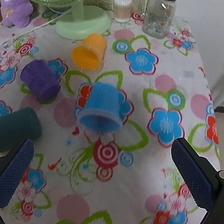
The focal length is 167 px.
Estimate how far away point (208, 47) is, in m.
0.60
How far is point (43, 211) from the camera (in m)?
0.23
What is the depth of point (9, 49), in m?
0.45
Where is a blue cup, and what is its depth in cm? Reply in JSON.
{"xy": [101, 108], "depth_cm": 26.1}
